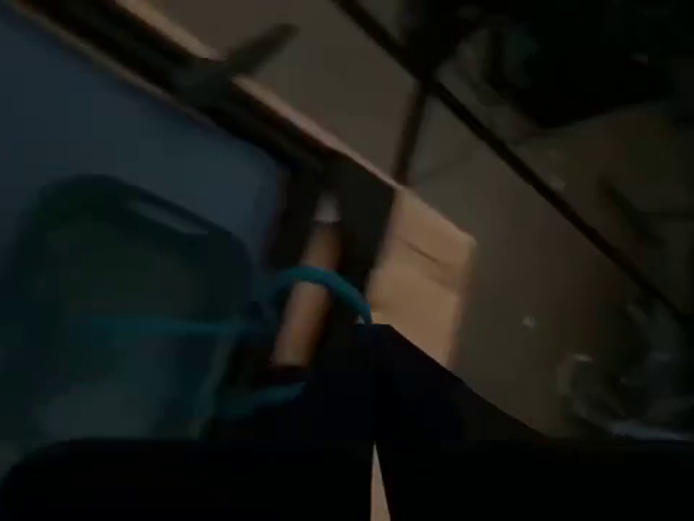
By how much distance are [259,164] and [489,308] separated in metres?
1.607

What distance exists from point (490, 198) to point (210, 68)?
1713 mm

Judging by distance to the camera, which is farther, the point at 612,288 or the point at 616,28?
the point at 612,288

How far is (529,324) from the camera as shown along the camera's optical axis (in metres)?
1.939

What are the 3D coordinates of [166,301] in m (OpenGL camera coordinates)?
(-0.097, -0.022, -0.249)

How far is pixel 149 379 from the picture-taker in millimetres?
241

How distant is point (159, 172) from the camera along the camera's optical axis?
256mm

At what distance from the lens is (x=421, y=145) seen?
5.302 feet

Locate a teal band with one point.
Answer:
(317, 275)

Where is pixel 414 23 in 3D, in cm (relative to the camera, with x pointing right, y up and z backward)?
(23.3, 82.5, -164.9)

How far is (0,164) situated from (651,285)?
10.245ft

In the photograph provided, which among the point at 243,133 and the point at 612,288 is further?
the point at 612,288

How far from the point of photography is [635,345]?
8.295ft

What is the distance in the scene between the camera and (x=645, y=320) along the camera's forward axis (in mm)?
2579

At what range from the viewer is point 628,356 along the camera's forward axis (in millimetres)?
2468

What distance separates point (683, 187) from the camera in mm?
3116

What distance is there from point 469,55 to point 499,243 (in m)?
0.737

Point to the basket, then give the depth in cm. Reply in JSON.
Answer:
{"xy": [94, 333], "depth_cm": 22.7}

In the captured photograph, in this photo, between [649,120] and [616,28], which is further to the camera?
[649,120]
